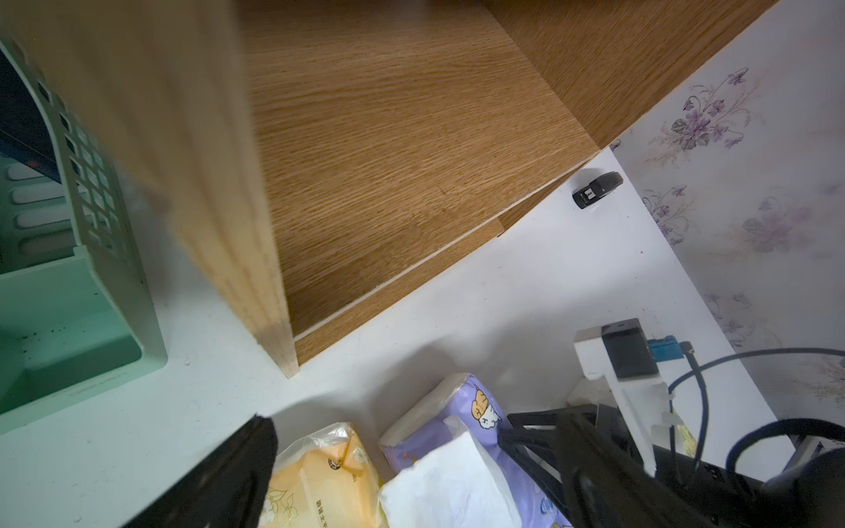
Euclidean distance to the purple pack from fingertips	18.6 cm
